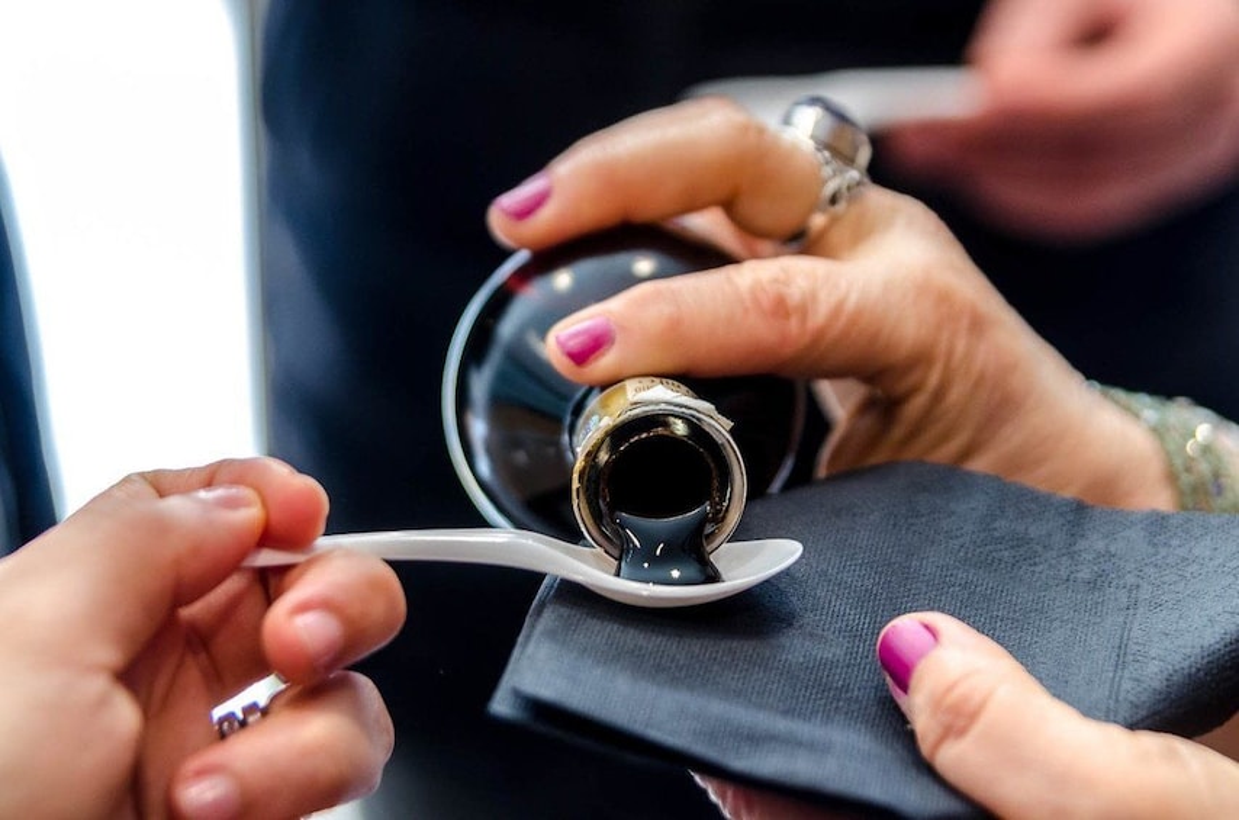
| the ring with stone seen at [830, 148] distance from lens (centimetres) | 42.7 |
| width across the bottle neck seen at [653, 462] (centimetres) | 3.3 |
